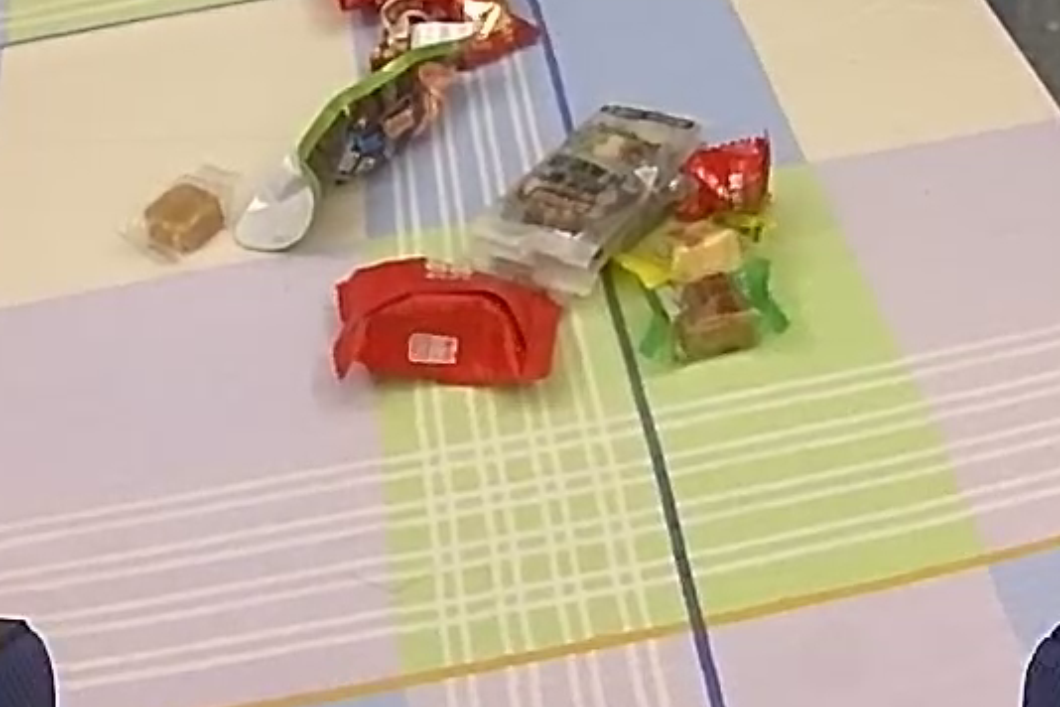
With respect to the small brown cube near (x=183, y=219), the green candy is positioned to the right in the frame.
The vertical direction in the picture that takes the green-and-white pouch to the green candy is down.
If the green candy were picked up and set down at the green-and-white pouch, it would have traveled across the image to the left.
The green candy sits, compared with the red packet, to the right in the photo.
In this shot, the vertical image direction of the green-and-white pouch with respect to the red packet is up.
